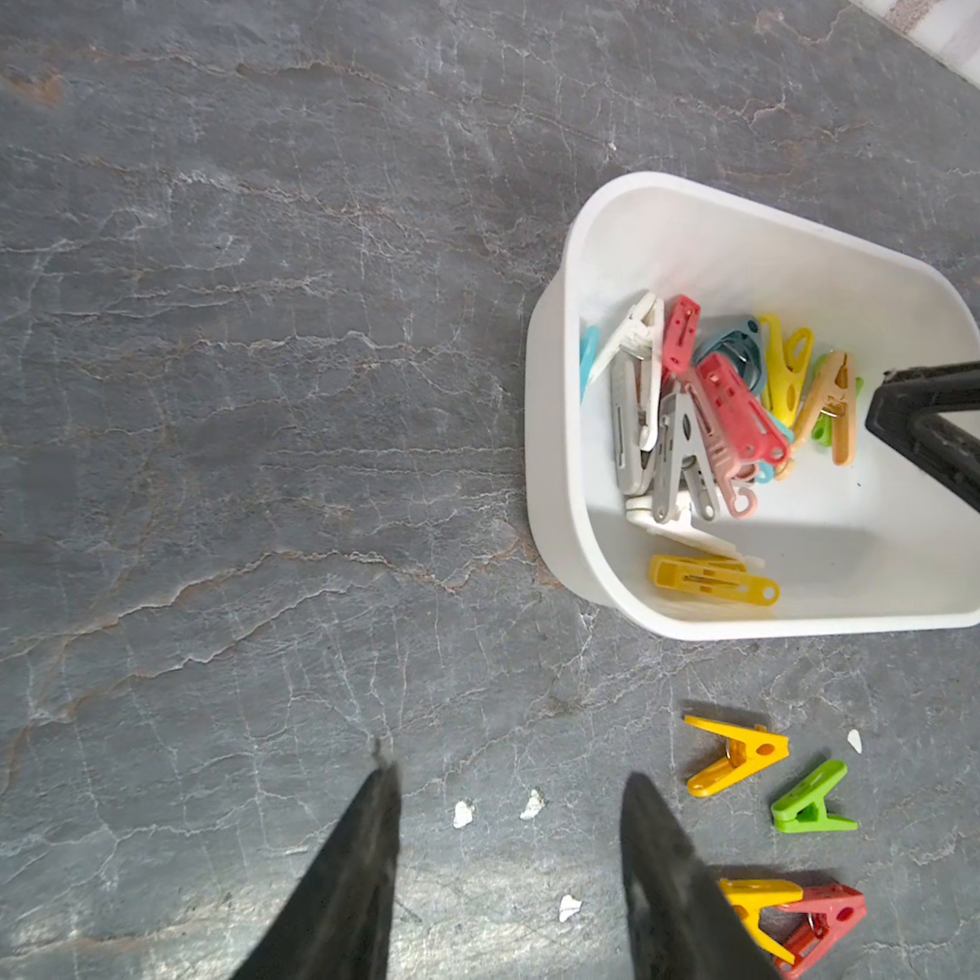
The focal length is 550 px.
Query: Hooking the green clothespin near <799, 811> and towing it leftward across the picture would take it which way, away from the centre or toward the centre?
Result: Toward the centre
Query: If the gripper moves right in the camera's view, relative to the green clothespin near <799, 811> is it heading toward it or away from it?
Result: Toward it
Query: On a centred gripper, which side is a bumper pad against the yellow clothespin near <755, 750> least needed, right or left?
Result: Left
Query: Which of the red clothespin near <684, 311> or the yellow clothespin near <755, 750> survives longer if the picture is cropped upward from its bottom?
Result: The red clothespin
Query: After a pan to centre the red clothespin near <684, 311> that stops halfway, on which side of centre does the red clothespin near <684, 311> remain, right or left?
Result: Right
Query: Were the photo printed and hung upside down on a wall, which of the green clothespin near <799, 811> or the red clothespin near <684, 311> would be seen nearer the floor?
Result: The red clothespin
